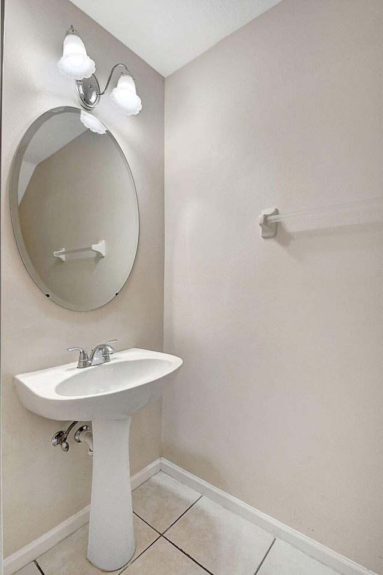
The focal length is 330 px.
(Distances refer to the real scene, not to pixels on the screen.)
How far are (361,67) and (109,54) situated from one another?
3.64 ft

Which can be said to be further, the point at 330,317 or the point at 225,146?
the point at 225,146

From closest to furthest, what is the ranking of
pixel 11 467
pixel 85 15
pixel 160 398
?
pixel 11 467 < pixel 85 15 < pixel 160 398

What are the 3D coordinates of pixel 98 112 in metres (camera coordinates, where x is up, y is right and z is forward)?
(0.79, -0.42, 1.48)

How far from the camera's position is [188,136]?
171cm

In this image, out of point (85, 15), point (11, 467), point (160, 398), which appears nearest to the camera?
point (11, 467)

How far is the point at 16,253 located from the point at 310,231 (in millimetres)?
1134

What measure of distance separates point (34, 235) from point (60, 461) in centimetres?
93

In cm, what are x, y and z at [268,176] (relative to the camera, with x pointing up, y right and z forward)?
(48, 33, 142)

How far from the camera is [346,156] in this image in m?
1.21

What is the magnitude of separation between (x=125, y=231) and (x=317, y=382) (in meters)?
1.09

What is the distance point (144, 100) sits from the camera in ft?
5.62

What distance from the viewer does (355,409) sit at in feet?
3.95

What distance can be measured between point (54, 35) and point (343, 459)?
6.58 ft

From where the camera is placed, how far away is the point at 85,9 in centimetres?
142

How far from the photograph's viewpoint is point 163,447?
1.84 metres

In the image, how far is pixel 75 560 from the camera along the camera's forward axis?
4.17 ft

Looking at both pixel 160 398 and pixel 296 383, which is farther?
pixel 160 398

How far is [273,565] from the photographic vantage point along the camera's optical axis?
4.15 ft

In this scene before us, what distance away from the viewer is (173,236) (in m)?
1.79

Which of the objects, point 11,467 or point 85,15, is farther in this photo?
point 85,15

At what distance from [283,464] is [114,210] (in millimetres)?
1360

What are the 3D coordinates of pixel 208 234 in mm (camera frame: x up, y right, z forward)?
(265, 85, 1628)
